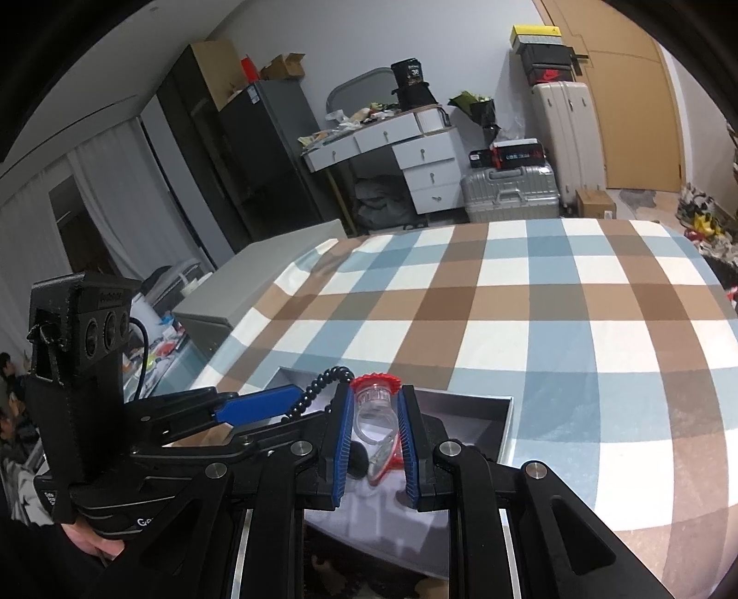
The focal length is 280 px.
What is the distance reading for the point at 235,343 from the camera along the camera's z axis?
0.414m

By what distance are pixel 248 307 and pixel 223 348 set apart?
0.293 ft

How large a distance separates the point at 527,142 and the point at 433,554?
140.2 centimetres

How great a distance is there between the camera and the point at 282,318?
1.464ft

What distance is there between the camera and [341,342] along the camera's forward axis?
338mm

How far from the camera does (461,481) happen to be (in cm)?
6.4

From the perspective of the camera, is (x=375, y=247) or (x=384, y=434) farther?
(x=375, y=247)

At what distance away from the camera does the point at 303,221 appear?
6.618 ft

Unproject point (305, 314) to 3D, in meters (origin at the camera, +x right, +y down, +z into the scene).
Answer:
(-0.108, -0.007, 0.422)

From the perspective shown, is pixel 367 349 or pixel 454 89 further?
pixel 454 89

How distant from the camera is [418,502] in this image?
6.5 centimetres

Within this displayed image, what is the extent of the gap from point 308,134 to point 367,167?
532mm

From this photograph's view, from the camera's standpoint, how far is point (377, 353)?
29.9 cm

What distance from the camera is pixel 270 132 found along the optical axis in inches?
60.99

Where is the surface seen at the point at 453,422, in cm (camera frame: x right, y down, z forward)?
(4.9, 6.5, 16.7)

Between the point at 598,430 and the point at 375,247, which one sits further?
the point at 375,247

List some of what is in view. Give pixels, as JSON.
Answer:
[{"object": "box", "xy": [504, 428]}]

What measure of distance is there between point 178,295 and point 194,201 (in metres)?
1.639
